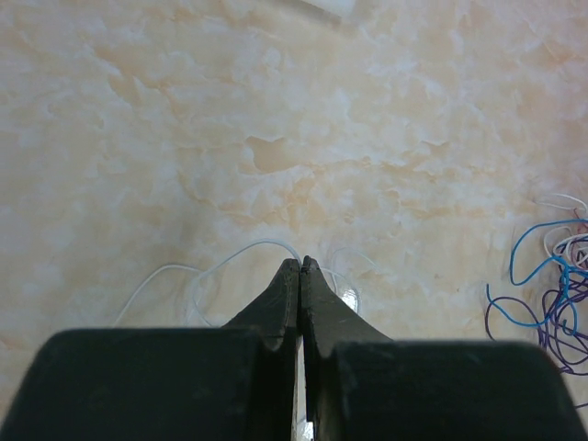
Measured from the camera, pixel (175, 401) is 3.0 centimetres away.
Pixel (535, 254) has a depth from the camera of 32.8 centimetres.
For pixel (379, 315) versus pixel (494, 117), closer to the camera is pixel (379, 315).
For pixel (502, 16) versus pixel (118, 278), the deeper object is pixel (502, 16).
Pixel (514, 315) appears at a camera distance of 31.5 centimetres.
The vector from pixel (175, 401) to pixel (502, 16) has a length of 43.8 centimetres.
The distance of pixel (379, 315) from pixel (535, 254) is about 16.6 centimetres.
